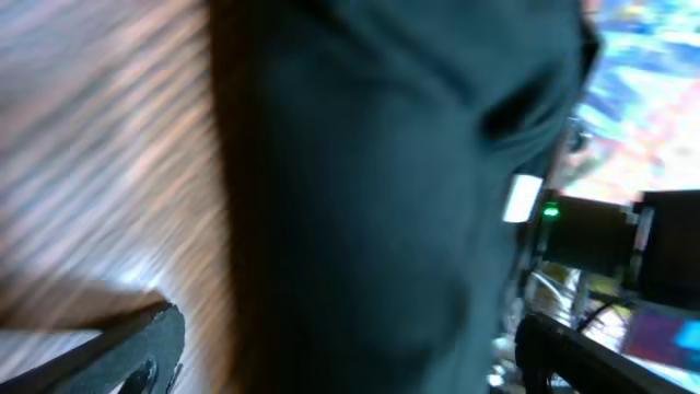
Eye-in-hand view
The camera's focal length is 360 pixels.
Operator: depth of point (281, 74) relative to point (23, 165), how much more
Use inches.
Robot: 1.2 inches
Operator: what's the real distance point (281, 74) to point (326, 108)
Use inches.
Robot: 0.6 inches
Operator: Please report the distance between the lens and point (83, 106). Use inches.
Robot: 2.8 inches
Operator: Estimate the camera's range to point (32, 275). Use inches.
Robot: 2.8 inches
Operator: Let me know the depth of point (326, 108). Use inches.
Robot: 4.0 inches
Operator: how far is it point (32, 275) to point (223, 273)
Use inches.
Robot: 1.7 inches
